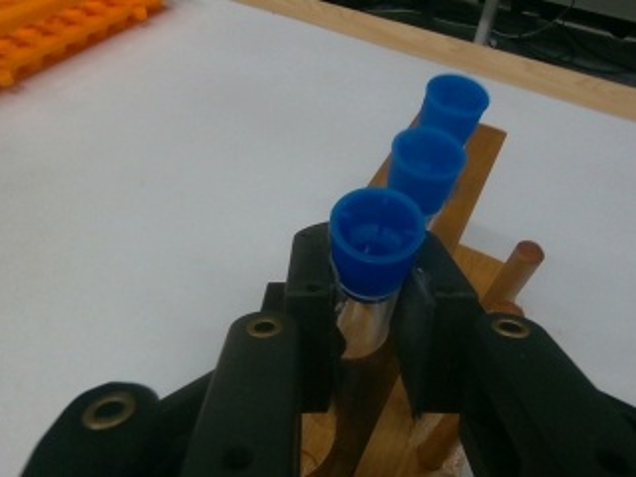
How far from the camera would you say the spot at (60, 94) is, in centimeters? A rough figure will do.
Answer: Maybe 33 cm.
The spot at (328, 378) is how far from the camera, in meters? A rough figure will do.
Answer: The spot at (328, 378) sits about 0.08 m away.
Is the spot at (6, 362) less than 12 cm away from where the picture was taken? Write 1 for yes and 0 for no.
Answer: 0
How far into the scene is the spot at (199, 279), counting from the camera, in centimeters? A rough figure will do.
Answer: It's 22 cm away.
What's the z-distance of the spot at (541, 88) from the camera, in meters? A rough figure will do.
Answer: The camera is 0.38 m from the spot at (541, 88).
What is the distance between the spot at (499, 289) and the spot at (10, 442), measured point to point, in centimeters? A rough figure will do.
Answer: It's about 20 cm.
